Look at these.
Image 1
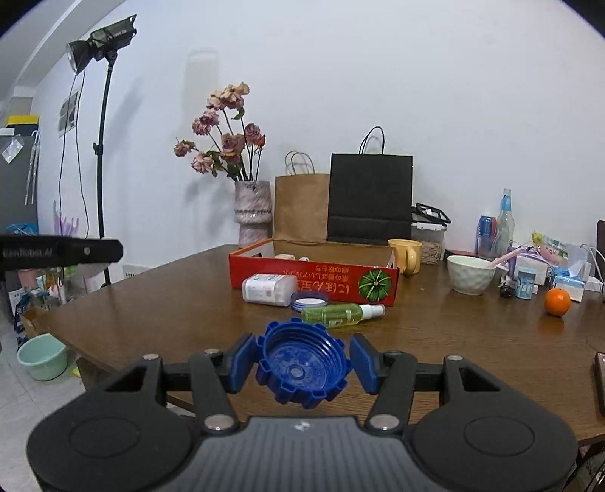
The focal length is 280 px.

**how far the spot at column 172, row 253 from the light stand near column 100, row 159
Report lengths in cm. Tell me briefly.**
Around 56.8 cm, point to point.

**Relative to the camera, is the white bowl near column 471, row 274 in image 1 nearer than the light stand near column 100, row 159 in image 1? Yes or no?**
Yes.

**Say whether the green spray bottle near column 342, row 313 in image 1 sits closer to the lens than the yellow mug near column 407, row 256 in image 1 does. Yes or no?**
Yes.

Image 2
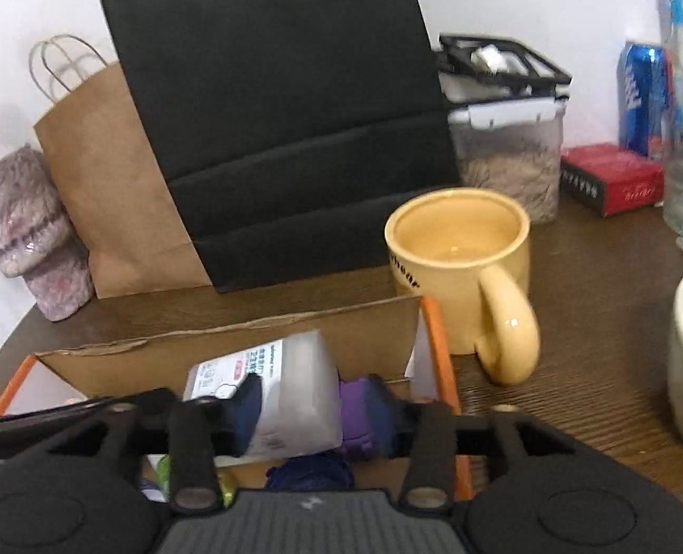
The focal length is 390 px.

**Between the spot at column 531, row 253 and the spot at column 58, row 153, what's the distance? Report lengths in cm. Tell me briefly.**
Approximately 53.3 cm.

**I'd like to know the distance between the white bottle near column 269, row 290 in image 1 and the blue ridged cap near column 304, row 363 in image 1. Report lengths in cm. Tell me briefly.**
34.0 cm or so.

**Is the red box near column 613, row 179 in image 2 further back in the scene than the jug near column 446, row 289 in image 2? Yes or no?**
Yes.

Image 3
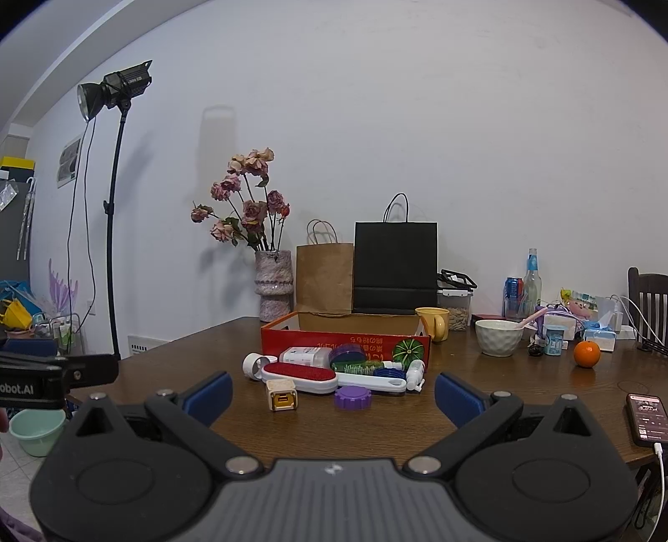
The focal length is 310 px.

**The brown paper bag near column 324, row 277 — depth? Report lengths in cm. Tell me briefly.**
Somewhere near 101.4 cm.

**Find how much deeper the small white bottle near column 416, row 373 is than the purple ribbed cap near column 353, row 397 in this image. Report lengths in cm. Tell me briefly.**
6.6 cm farther.

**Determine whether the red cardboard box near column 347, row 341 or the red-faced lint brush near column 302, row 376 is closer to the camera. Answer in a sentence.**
The red-faced lint brush is closer.

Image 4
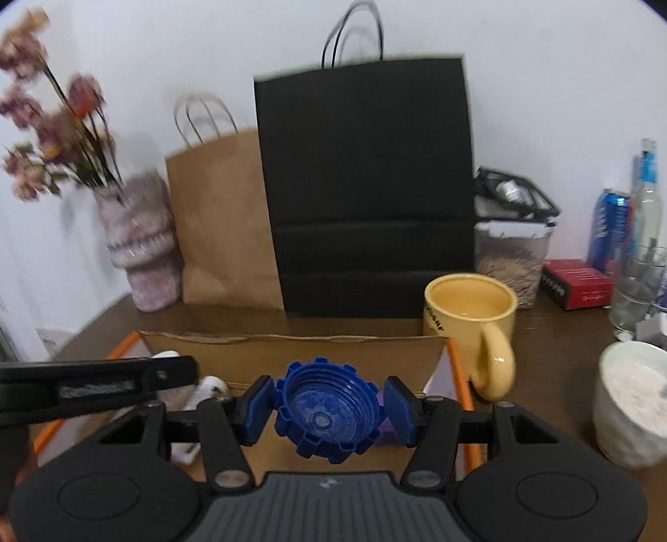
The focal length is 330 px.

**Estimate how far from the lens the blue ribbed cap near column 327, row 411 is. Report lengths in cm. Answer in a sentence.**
That's 12.6 cm.

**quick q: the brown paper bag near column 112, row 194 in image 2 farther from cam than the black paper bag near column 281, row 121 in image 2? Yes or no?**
Yes.

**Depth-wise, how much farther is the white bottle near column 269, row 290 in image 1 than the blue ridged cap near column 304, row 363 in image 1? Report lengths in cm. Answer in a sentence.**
It's 33.4 cm farther away.

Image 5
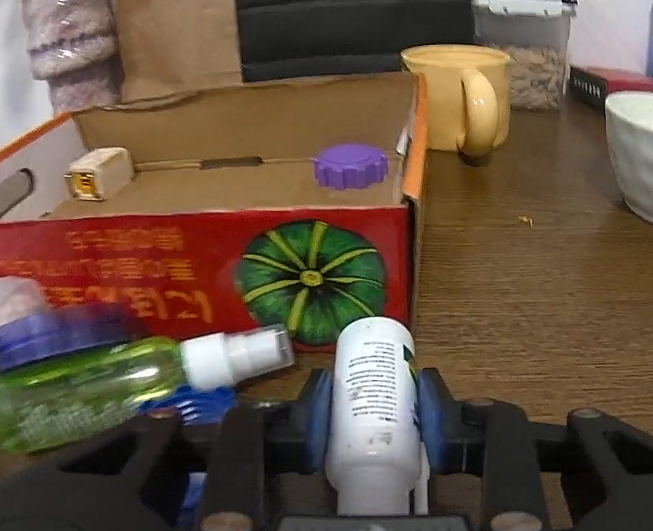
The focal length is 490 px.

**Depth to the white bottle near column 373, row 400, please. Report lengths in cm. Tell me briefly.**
Depth: 12.3 cm.

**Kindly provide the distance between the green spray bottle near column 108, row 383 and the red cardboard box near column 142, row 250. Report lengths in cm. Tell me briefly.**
Roughly 5.6 cm.

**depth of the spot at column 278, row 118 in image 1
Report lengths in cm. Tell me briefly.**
Approximately 92.5 cm.

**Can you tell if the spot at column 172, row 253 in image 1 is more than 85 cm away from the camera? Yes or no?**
Yes.

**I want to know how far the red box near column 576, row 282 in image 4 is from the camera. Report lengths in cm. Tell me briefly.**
Roughly 36.6 cm.

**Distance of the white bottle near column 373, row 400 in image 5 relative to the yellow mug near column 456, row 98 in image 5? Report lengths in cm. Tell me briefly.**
Around 30.2 cm.

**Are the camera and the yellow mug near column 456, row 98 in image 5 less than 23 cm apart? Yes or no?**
No.

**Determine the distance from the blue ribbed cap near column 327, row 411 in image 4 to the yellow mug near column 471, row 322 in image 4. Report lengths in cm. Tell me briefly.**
18.7 cm

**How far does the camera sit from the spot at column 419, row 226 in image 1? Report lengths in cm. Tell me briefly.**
Close to 77.4 cm.

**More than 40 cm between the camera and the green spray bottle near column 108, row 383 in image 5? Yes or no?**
No.

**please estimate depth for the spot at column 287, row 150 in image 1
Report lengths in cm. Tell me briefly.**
Approximately 95.0 cm.

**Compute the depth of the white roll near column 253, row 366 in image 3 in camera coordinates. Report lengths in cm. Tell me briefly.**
Around 50.1 cm.

